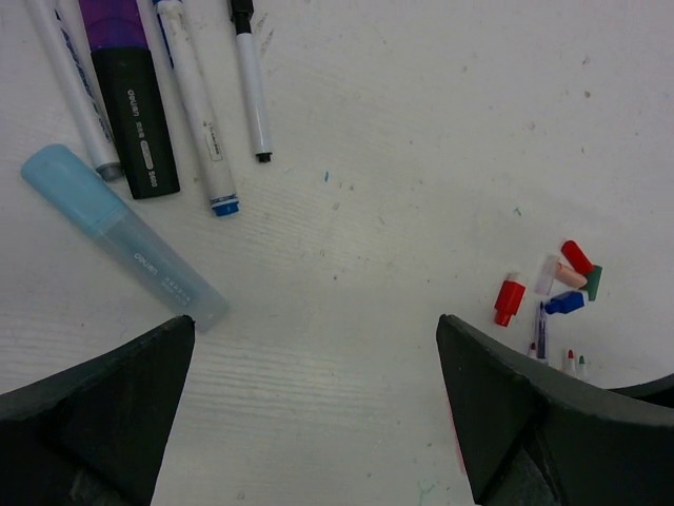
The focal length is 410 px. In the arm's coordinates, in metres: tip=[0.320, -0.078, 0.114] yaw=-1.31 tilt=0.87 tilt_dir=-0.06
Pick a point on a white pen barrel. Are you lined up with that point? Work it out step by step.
White pen barrel: at (258, 121)
Going straight down, the gripper lands at: (265, 291)
Offset right in the image ~ -0.005 m
Offset up in the image ~ 0.098 m
Image right, in the arm's axes = (cos(yaw), sin(yaw)) = (cos(-1.31), sin(-1.31)) = (0.258, -0.966)
Image up, in the arm's axes = (-sin(yaw), cos(yaw)) = (0.966, 0.258)
Move = offset right * image right + offset up * image up = -0.005 * (0.258, -0.966) + 0.098 * (0.966, 0.258) = (0.093, 0.030) m
Goal = tip + move = (0.320, -0.078) + (0.093, 0.030) = (0.413, -0.048) m
Distance to move = sqrt(0.093**2 + 0.030**2) = 0.098 m
Lined up (within 0.02 m)? 0.098 >= 0.02, so no
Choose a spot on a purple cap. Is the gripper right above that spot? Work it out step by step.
Purple cap: at (113, 23)
Going straight down, the gripper lands at: (265, 291)
Offset right in the image ~ -0.078 m
Offset up in the image ~ 0.135 m
Image right, in the arm's axes = (cos(yaw), sin(yaw)) = (cos(-1.31), sin(-1.31)) = (0.258, -0.966)
Image up, in the arm's axes = (-sin(yaw), cos(yaw)) = (0.966, 0.258)
Move = offset right * image right + offset up * image up = -0.078 * (0.258, -0.966) + 0.135 * (0.966, 0.258) = (0.110, 0.110) m
Goal = tip + move = (0.320, -0.078) + (0.110, 0.110) = (0.430, 0.032) m
Distance to move = sqrt(0.110**2 + 0.110**2) = 0.156 m
Lined up (within 0.02 m)? 0.156 >= 0.02, so no
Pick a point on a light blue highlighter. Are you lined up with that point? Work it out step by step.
Light blue highlighter: at (61, 178)
Going straight down, the gripper lands at: (265, 291)
Offset right in the image ~ -0.099 m
Offset up in the image ~ 0.059 m
Image right, in the arm's axes = (cos(yaw), sin(yaw)) = (cos(-1.31), sin(-1.31)) = (0.258, -0.966)
Image up, in the arm's axes = (-sin(yaw), cos(yaw)) = (0.966, 0.258)
Move = offset right * image right + offset up * image up = -0.099 * (0.258, -0.966) + 0.059 * (0.966, 0.258) = (0.031, 0.111) m
Goal = tip + move = (0.320, -0.078) + (0.031, 0.111) = (0.351, 0.033) m
Distance to move = sqrt(0.031**2 + 0.111**2) = 0.115 m
Lined up (within 0.02 m)? 0.115 >= 0.02, so no
